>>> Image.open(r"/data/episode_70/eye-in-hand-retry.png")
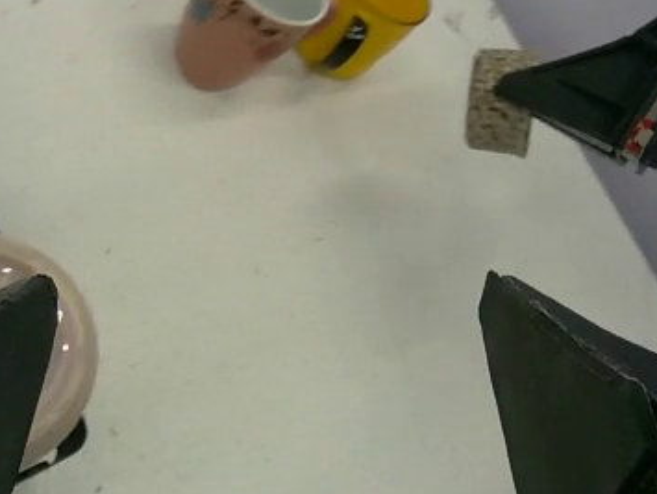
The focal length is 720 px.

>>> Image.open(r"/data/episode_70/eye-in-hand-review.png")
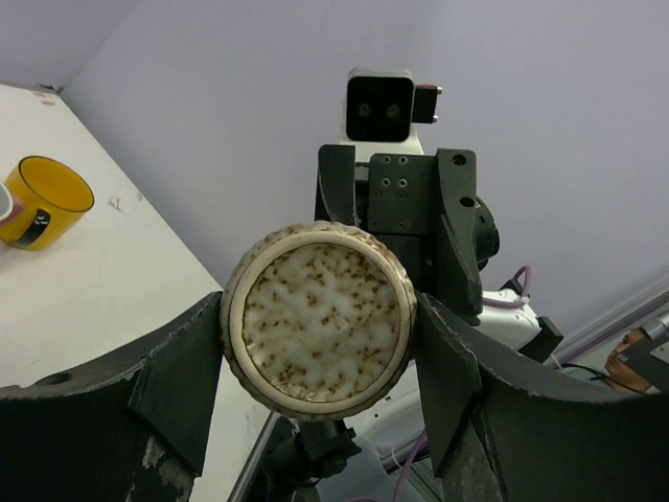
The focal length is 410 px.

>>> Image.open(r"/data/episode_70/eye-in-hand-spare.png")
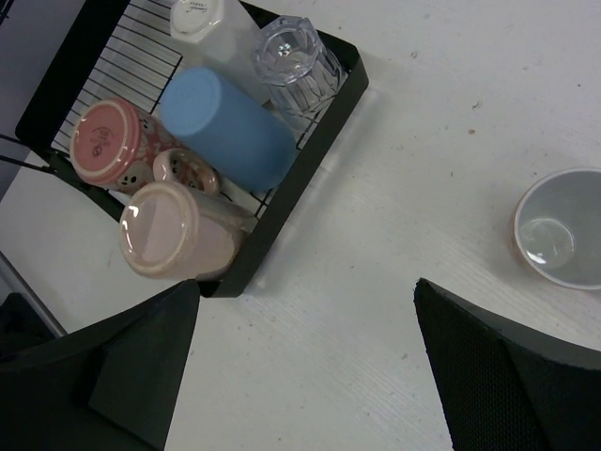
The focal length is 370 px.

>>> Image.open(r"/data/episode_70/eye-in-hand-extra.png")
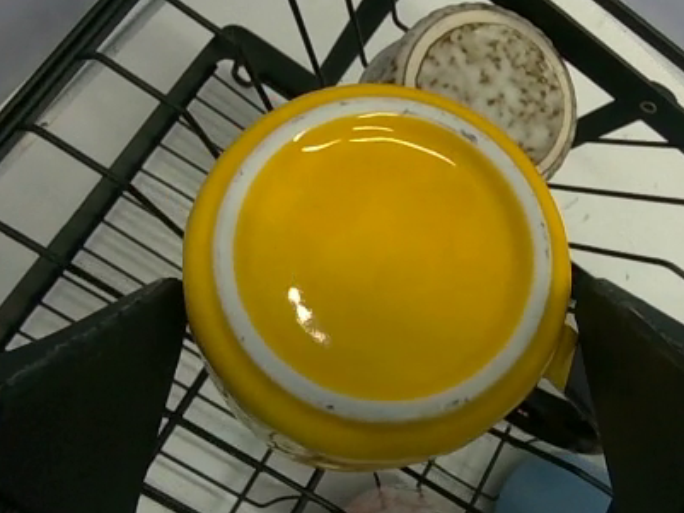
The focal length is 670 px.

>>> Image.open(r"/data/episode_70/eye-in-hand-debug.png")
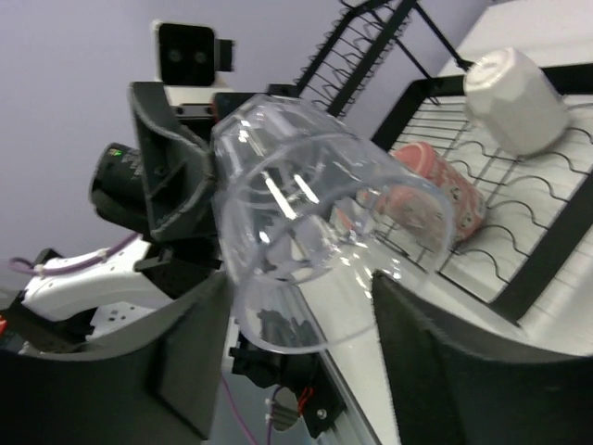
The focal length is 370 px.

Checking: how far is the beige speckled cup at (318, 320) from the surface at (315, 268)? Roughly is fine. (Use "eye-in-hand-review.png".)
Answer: 17 millimeters
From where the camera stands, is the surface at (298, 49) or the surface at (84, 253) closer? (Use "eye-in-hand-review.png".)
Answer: the surface at (84, 253)
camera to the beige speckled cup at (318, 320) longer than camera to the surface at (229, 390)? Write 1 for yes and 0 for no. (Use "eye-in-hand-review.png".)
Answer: 0
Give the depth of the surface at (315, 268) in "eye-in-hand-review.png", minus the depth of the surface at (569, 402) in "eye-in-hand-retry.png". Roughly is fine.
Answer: 30 millimeters
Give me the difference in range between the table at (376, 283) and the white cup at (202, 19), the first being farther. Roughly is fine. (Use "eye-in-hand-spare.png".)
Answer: 52 millimeters
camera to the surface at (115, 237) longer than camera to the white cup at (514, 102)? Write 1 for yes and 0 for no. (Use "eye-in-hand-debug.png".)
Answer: 1
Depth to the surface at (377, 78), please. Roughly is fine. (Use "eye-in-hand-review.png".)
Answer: 246 millimeters
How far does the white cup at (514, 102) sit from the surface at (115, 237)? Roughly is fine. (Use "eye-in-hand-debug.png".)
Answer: 696 millimeters
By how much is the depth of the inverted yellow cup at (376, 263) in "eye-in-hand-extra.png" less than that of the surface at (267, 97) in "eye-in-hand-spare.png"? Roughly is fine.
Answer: 281 millimeters
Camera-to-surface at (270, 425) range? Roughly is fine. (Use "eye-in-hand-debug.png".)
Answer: 586 millimeters
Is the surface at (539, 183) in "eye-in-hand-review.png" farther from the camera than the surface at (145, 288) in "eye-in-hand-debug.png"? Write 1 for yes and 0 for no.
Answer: 1
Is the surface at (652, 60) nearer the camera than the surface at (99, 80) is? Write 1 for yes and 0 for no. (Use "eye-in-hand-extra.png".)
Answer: 0
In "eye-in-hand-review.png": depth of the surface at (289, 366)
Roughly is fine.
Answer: 129 millimeters
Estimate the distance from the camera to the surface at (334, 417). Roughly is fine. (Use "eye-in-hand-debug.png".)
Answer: 503 millimeters
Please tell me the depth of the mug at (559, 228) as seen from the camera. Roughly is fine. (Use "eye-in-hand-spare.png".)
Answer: 327 millimeters
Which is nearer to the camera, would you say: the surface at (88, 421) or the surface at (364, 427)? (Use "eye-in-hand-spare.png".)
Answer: the surface at (88, 421)
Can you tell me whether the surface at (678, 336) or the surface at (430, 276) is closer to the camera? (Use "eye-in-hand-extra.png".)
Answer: the surface at (678, 336)
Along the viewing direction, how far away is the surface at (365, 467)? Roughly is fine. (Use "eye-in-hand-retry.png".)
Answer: 470 millimeters
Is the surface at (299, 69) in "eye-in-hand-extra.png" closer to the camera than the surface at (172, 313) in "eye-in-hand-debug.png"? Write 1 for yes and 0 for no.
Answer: 0
